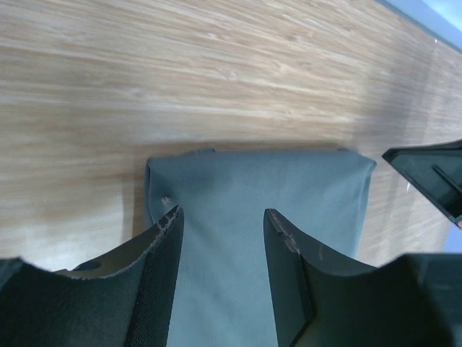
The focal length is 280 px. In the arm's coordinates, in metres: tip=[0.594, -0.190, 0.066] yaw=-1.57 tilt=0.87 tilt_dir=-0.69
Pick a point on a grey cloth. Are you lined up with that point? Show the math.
Grey cloth: at (224, 189)
Going straight down, the gripper lands at: (196, 195)
Offset right in the picture ~ 0.020 m
Offset up in the picture ~ 0.001 m
Picture right, in the arm's axes = (cos(yaw), sin(yaw)) = (cos(-1.57), sin(-1.57)) = (0.001, -1.000)
Picture up, in the arm's axes = (-sin(yaw), cos(yaw)) = (1.000, 0.001)
Move = offset right * picture right + offset up * picture up = 0.020 * (0.001, -1.000) + 0.001 * (1.000, 0.001) = (0.001, -0.020) m
Target = tip + move = (0.594, -0.190) + (0.001, -0.020) = (0.595, -0.210) m
Distance to move = sqrt(0.001**2 + (-0.020)**2) = 0.02002 m
Lined up (within 0.02 m)? 0.02002 >= 0.02, so no
